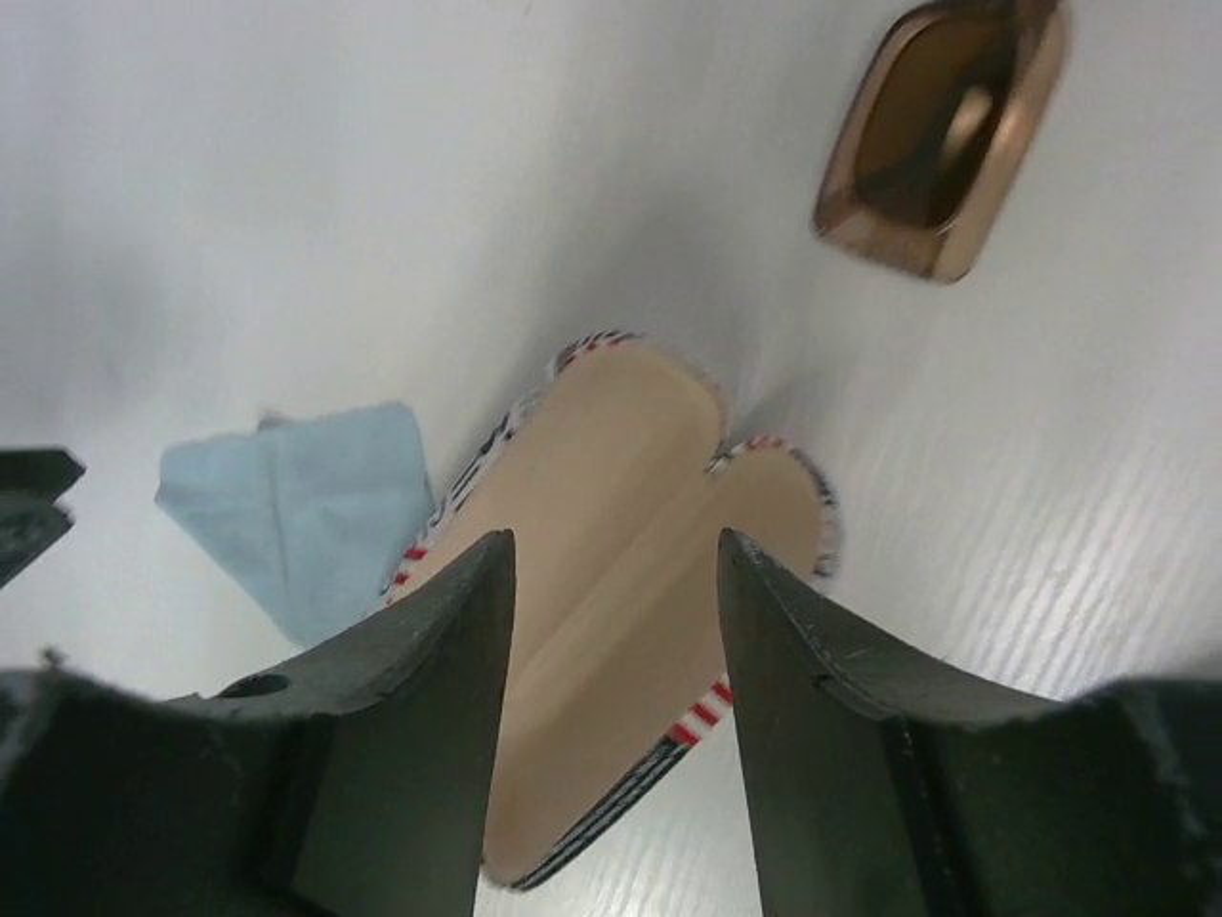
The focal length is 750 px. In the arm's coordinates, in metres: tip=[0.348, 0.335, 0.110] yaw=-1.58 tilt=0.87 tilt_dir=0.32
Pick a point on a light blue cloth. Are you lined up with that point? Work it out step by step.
Light blue cloth: at (312, 507)
Going straight down, the gripper lands at: (718, 496)
Error right in the image ~ -0.158 m
Error up in the image ~ -0.009 m
Image right, in the arm's axes = (cos(yaw), sin(yaw)) = (cos(-1.58), sin(-1.58)) = (-0.009, -1.000)
Image up, in the arm's axes = (-sin(yaw), cos(yaw)) = (1.000, -0.009)
Move = error right * image right + error up * image up = -0.158 * (-0.009, -1.000) + (-0.009) * (1.000, -0.009) = (-0.008, 0.158) m
New position = tip + move = (0.348, 0.335) + (-0.008, 0.158) = (0.340, 0.493) m
Distance to move = sqrt((-0.008)**2 + 0.158**2) = 0.158 m
Lined up (within 0.02 m)? 0.158 >= 0.02, so no
